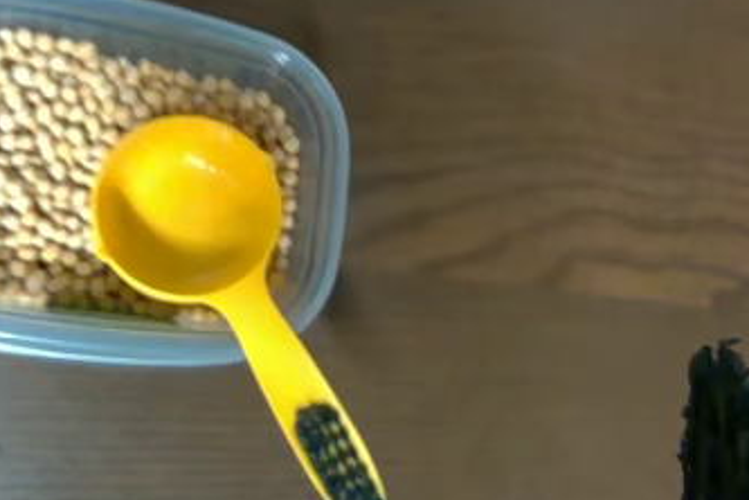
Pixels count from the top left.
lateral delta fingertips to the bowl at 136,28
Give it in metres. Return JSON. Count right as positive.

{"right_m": -0.055}

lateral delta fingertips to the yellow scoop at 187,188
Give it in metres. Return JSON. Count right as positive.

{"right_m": -0.038}

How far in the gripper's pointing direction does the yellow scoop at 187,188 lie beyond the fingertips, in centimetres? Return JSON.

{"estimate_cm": 16.4}

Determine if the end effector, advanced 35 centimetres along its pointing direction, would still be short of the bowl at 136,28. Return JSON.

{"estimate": false}

